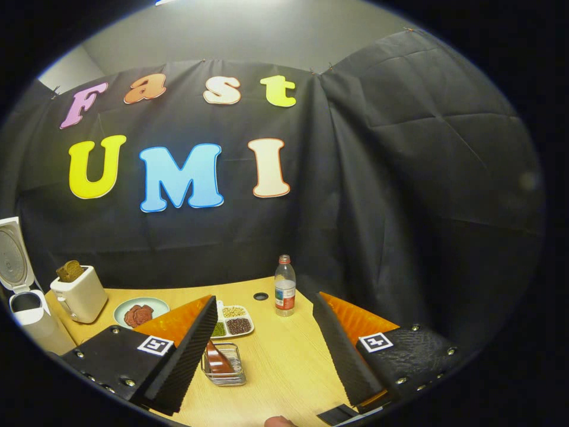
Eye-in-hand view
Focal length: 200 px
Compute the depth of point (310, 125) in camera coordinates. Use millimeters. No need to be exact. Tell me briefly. About 889 mm from the camera.
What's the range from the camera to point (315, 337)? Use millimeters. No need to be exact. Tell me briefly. Depth: 399 mm.
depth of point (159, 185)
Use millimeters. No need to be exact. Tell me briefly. It's roughly 667 mm from the lens.
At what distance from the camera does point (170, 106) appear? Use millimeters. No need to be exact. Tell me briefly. Roughly 651 mm from the viewpoint.
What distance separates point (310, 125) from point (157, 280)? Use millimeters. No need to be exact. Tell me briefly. ~1144 mm
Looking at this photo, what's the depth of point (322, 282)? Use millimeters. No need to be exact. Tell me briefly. About 813 mm.
